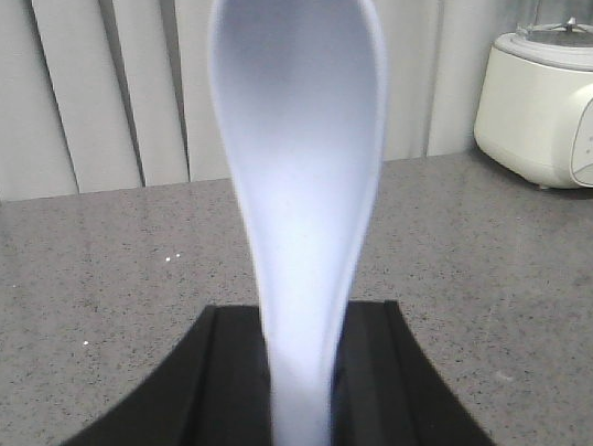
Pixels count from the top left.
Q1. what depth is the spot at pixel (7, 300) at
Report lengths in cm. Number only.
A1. 53.2

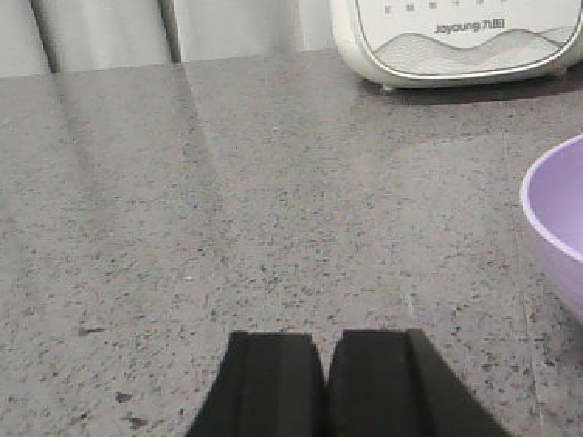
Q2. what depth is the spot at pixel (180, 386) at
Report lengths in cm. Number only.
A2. 30.3

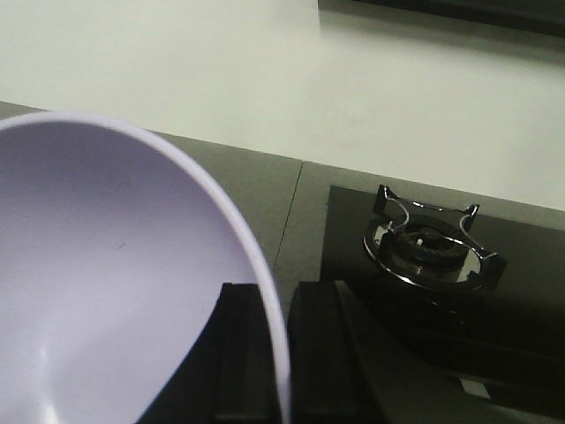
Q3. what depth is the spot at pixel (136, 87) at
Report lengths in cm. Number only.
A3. 88.8

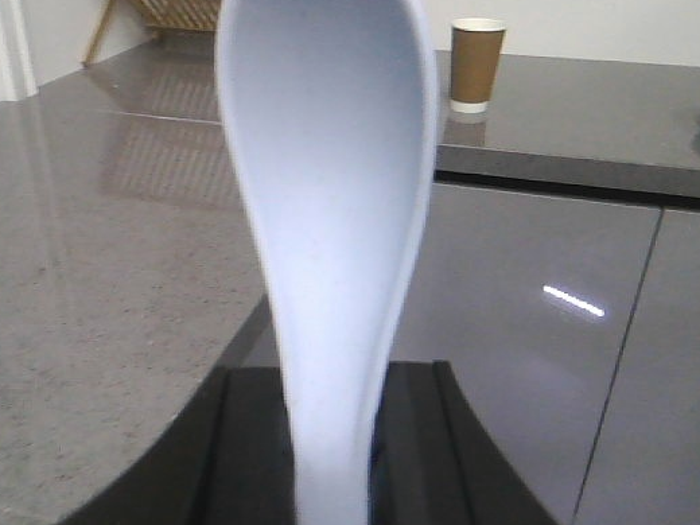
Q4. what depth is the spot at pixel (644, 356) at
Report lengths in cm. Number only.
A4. 103.9

